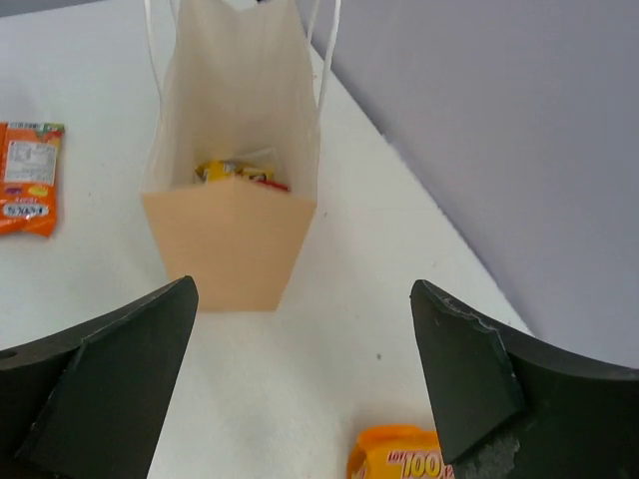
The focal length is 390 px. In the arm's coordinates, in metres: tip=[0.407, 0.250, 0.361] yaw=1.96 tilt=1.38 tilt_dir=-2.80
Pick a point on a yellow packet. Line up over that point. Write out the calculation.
Yellow packet: pixel (226, 170)
Spot straight below the gripper: (245, 394)
Gap right in the picture ≈ -0.054 m
Gap up in the picture ≈ 0.274 m
Picture right, in the arm's axes = (cos(yaw), sin(yaw)) = (cos(1.96), sin(1.96)) = (-0.379, 0.925)
Picture up, in the arm's axes = (-sin(yaw), cos(yaw)) = (-0.925, -0.379)
Move = gap right × picture right + gap up × picture up = -0.054 × (-0.379, 0.925) + 0.274 × (-0.925, -0.379) = (-0.233, -0.154) m
Goal = tip + move = (0.407, 0.250) + (-0.233, -0.154) = (0.174, 0.096) m
Length of the move = √((-0.233)² + (-0.154)²) = 0.279 m
Lined up before moving (within 0.02 m)? 0.279 ≥ 0.02, so no
